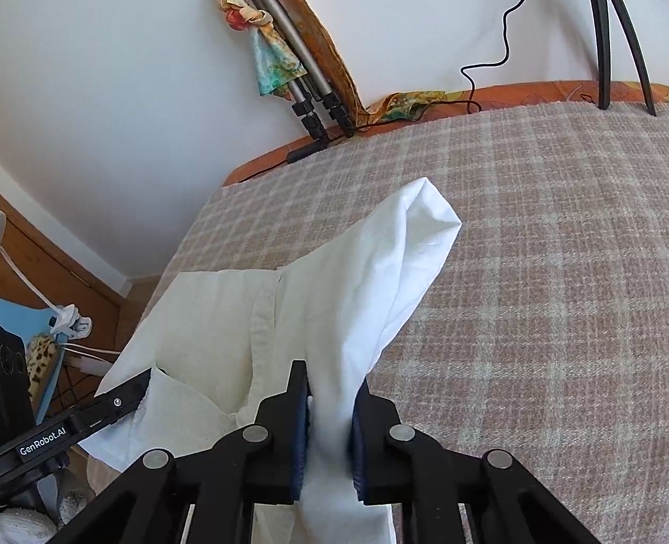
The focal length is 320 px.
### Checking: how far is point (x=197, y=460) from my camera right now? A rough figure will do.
6 centimetres

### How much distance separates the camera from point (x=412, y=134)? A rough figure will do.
36 centimetres

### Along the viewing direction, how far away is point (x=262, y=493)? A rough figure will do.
6 centimetres

